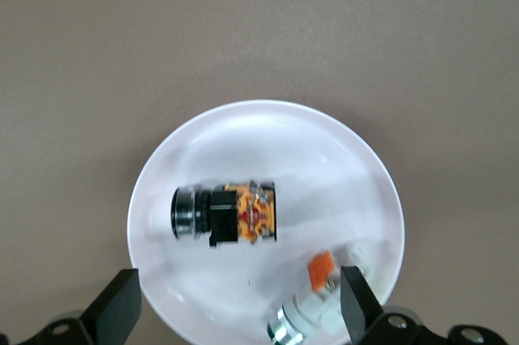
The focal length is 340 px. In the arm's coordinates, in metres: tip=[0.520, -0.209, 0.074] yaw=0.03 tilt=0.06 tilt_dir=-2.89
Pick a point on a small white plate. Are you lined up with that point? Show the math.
Small white plate: pixel (269, 148)
Spot straight below the gripper: (249, 233)
Error right in the picture ≈ 0.013 m
Error up in the picture ≈ 0.051 m
Picture right, in the arm's axes = (cos(yaw), sin(yaw)) = (cos(0.03), sin(0.03)) = (1.000, 0.030)
Picture up, in the arm's axes = (-sin(yaw), cos(yaw)) = (-0.030, 1.000)
Move = error right × picture right + error up × picture up = 0.013 × (1.000, 0.030) + 0.051 × (-0.030, 1.000) = (0.011, 0.051) m
Goal = tip + move = (0.520, -0.209) + (0.011, 0.051) = (0.531, -0.158) m
Distance to move = √(0.011² + 0.051²) = 0.052 m
Lined up (within 0.02 m)? 0.052 ≥ 0.02, so no
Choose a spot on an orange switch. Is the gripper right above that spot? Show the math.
Orange switch: pixel (226, 213)
Spot straight below the gripper: (249, 233)
Error right in the picture ≈ -0.015 m
Error up in the picture ≈ 0.013 m
Picture right, in the arm's axes = (cos(yaw), sin(yaw)) = (cos(0.03), sin(0.03)) = (1.000, 0.030)
Picture up, in the arm's axes = (-sin(yaw), cos(yaw)) = (-0.030, 1.000)
Move = error right × picture right + error up × picture up = -0.015 × (1.000, 0.030) + 0.013 × (-0.030, 1.000) = (-0.015, 0.013) m
Goal = tip + move = (0.520, -0.209) + (-0.015, 0.013) = (0.505, -0.196) m
Distance to move = √((-0.015)² + 0.013²) = 0.01985 m
Lined up (within 0.02 m)? 0.01985 < 0.02, so yes
